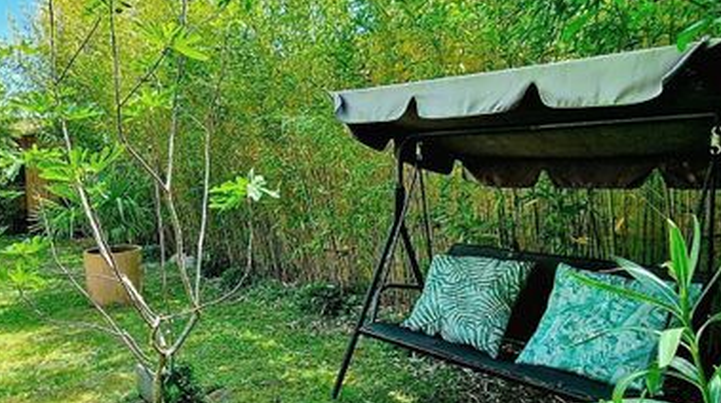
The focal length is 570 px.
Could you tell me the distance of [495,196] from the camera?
3.70 metres

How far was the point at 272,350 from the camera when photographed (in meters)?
3.69

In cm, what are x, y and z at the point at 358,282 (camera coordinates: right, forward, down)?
(-5, 469, 68)

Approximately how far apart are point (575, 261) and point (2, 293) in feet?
17.8

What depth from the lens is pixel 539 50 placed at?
302cm

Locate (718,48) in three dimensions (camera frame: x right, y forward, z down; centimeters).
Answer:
(92, 174, -39)

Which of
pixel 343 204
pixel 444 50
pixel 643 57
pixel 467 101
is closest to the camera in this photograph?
pixel 643 57

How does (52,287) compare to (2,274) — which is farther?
(52,287)

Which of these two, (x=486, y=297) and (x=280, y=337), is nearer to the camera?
(x=486, y=297)

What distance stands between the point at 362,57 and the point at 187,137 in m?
2.61

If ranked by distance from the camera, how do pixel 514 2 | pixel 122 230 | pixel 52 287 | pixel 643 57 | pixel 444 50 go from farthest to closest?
pixel 122 230 > pixel 52 287 > pixel 444 50 > pixel 514 2 > pixel 643 57

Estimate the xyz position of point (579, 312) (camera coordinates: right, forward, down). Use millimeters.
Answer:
(878, 2498, 476)

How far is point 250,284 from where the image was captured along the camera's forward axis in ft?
18.4

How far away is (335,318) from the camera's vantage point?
437cm

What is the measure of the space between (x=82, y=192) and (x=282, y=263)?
11.0ft

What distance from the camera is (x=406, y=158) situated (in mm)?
3337

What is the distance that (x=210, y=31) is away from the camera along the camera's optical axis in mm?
4038

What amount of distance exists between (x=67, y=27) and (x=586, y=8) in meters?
5.27

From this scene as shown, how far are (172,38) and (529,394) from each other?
2.46 m

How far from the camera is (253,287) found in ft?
17.8

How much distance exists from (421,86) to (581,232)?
57.6 inches

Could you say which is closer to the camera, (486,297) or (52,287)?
(486,297)

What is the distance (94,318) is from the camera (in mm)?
4384
